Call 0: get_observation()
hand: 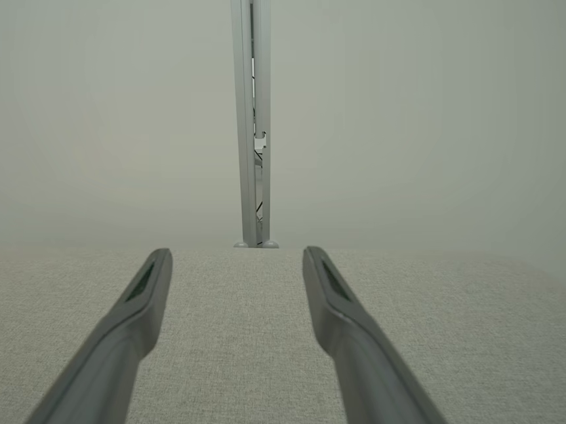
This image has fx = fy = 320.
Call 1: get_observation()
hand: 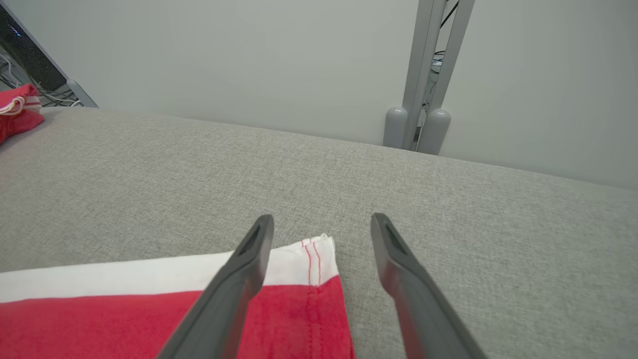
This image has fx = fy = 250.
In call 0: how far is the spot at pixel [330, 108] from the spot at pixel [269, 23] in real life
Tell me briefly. approx 21 cm
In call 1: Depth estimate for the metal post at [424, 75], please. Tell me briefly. Estimated at 39 cm.
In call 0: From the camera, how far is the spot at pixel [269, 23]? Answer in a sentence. The spot at pixel [269, 23] sits about 65 cm away.
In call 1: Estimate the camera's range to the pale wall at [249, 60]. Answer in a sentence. The depth is 44 cm.
